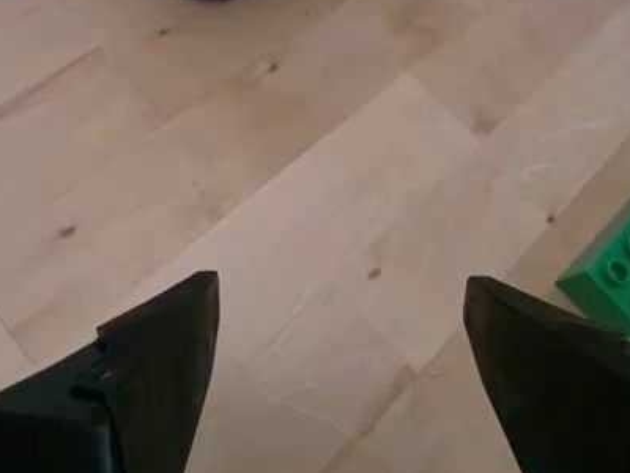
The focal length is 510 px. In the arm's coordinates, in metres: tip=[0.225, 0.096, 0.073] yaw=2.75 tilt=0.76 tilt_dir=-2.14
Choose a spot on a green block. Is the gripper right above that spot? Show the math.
Green block: at (624, 281)
Where the gripper would land: (285, 359)
Gap right in the picture ≈ 0.130 m
Gap up in the picture ≈ 0.030 m
Picture right, in the arm's axes = (cos(yaw), sin(yaw)) = (cos(2.75), sin(2.75)) = (-0.924, 0.382)
Picture up, in the arm's axes = (-sin(yaw), cos(yaw)) = (-0.382, -0.924)
Move = gap right × picture right + gap up × picture up = 0.130 × (-0.924, 0.382) + 0.030 × (-0.382, -0.924) = (-0.132, 0.022) m
New position = tip + move = (0.225, 0.096) + (-0.132, 0.022) = (0.093, 0.118) m
Distance to move = √((-0.132)² + 0.022²) = 0.134 m
Lined up (within 0.02 m)? 0.134 ≥ 0.02, so no
